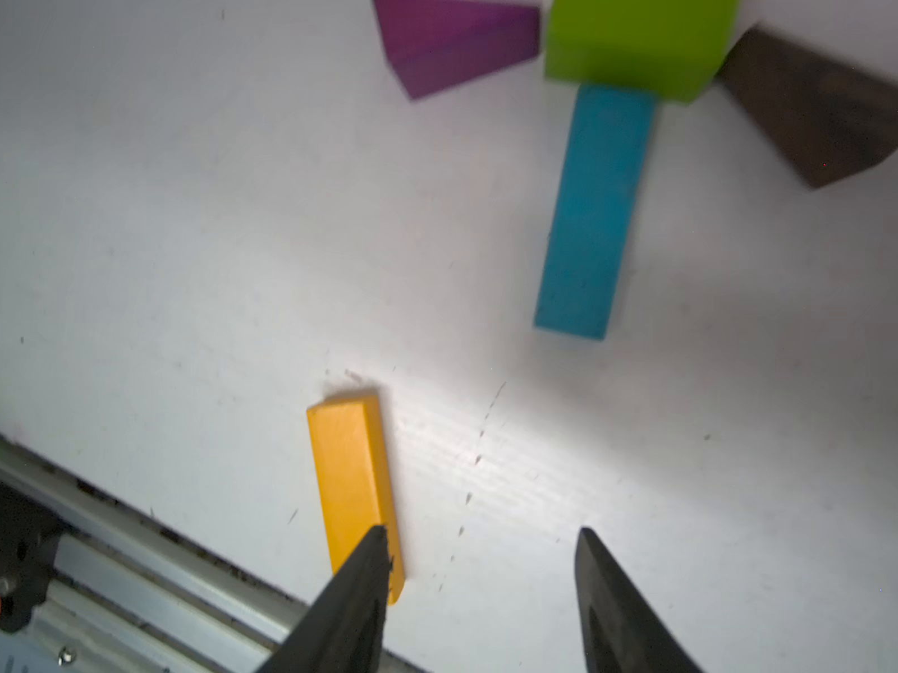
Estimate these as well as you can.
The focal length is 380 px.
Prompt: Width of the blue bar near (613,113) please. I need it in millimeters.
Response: A gripper closing on the blue bar near (613,113) needs an opening of about 29 millimeters.

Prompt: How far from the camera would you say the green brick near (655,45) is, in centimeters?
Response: From the lens, the green brick near (655,45) is about 13.1 centimeters away.

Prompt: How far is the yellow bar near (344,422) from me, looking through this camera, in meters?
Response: From the lens, the yellow bar near (344,422) is about 0.169 meters away.

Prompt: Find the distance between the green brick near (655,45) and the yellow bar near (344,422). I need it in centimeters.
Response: In the real scene, the green brick near (655,45) and the yellow bar near (344,422) are separated by 18.2 centimeters, point to point.

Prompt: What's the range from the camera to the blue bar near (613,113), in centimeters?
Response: Along the camera's viewing axis, the blue bar near (613,113) is 14.7 centimeters out.

